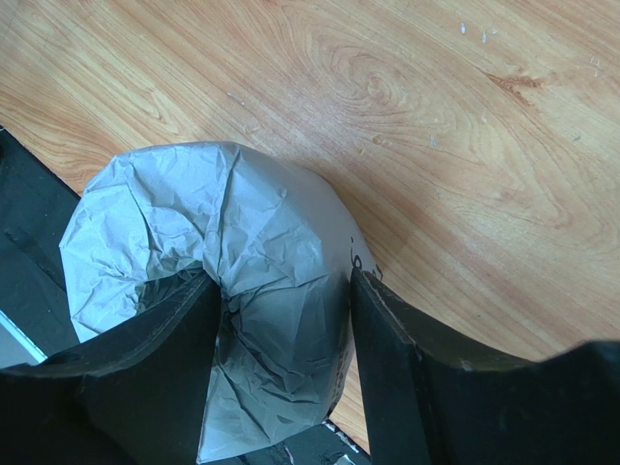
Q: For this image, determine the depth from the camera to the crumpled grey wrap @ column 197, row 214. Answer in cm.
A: 12.6 cm
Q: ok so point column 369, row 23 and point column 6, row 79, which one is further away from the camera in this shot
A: point column 6, row 79
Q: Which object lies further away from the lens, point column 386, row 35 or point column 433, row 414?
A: point column 386, row 35
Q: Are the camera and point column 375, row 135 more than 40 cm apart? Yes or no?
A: no
